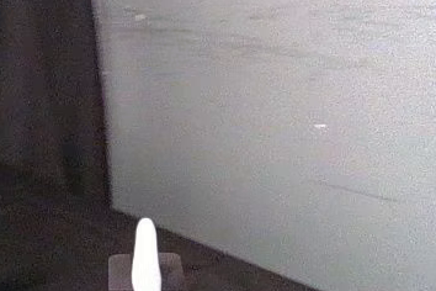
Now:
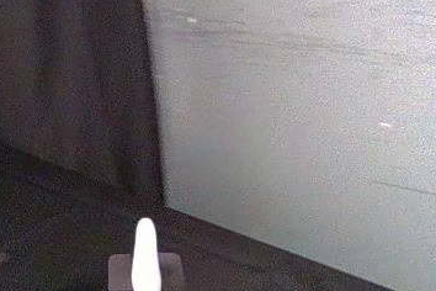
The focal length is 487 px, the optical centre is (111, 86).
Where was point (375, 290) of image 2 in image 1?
[297, 290]
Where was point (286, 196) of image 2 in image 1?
[227, 195]
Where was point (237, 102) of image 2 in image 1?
[182, 101]
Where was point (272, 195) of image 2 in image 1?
[214, 194]
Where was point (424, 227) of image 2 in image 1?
[354, 226]
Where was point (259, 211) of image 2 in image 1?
[201, 209]
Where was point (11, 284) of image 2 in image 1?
out of view
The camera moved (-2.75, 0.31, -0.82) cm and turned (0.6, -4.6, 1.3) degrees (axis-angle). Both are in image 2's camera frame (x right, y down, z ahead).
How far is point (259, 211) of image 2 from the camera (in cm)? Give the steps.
Match in image 1: (201, 209)
Lens distortion: small
Corrected for the turn = (201, 209) rotated by (-0.6, 4.6, -1.3) degrees = (245, 214)
Shift in x = 245 - 259 = -14 px
Pixels from centre = 245 - 111 = 134 px
Depth = (focal length * move right - pixels from centre * move ahead) / shift = (487 * (-2.75) - 134 * (-0.82)) / (-14) = (-1339.25 - (-109.88)) / (-14) = -1229.37 / (-14) = 87.8 cm
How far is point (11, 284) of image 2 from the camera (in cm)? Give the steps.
Match in image 1: out of view, so can't triangulate
Depth: about 48.9 cm
